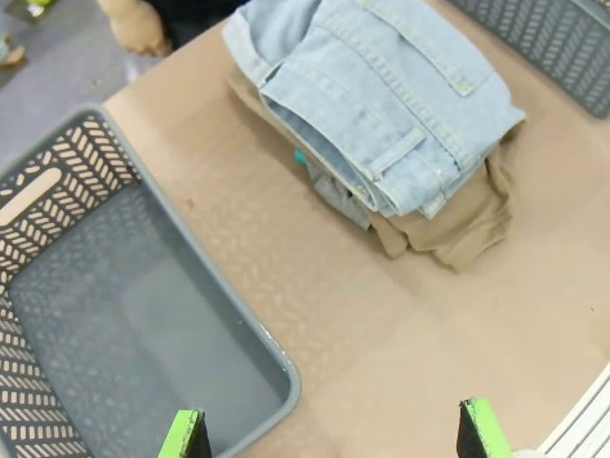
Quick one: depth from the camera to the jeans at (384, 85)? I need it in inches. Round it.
Roughly 15 in.

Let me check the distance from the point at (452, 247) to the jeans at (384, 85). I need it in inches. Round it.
The distance is about 6 in.

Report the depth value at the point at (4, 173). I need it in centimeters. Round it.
35 cm from the camera.

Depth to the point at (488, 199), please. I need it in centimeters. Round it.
That's 44 cm.

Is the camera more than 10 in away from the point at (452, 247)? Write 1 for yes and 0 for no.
1

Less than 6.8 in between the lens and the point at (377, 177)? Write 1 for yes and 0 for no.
0

